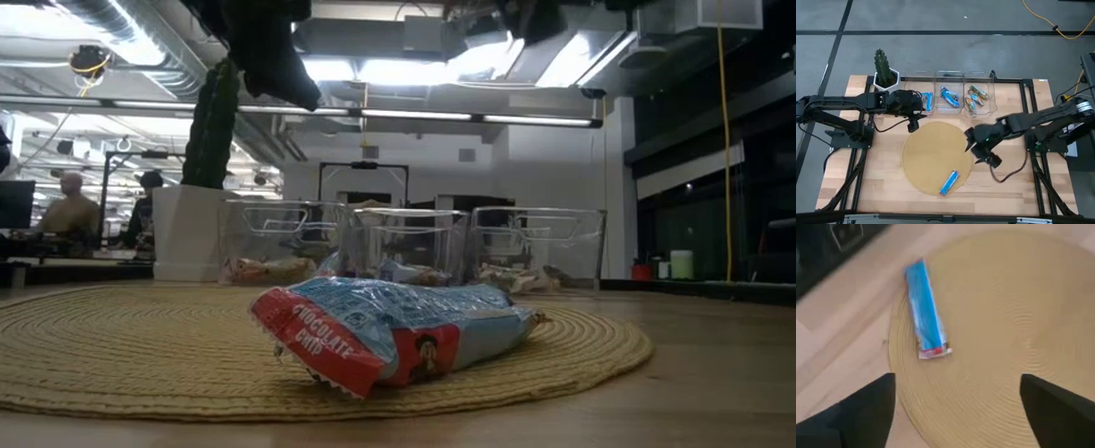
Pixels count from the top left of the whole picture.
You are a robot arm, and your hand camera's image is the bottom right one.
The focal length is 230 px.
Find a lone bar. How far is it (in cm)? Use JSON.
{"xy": [928, 313], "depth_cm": 28.7}
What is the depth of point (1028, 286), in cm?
33.2
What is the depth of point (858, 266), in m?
0.322
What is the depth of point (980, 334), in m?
0.306
